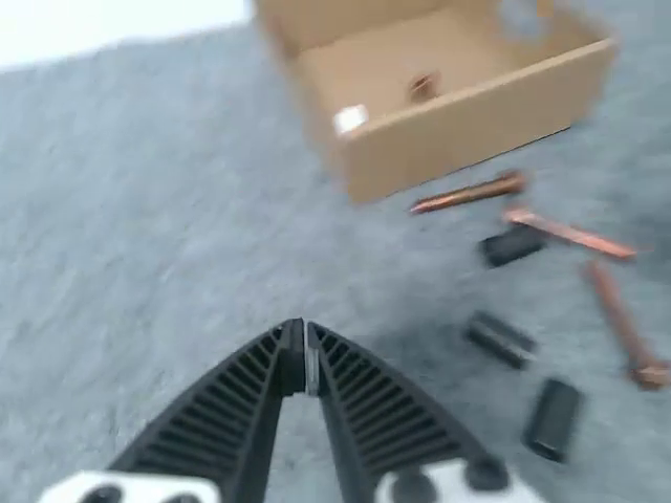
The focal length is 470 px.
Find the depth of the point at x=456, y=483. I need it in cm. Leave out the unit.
7.4

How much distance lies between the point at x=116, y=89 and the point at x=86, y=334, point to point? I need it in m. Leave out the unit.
0.231

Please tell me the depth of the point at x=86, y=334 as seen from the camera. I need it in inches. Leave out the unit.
10.9

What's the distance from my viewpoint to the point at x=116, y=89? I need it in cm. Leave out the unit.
40.7

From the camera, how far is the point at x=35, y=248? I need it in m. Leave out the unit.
0.316

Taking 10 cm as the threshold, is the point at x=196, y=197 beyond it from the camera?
Yep

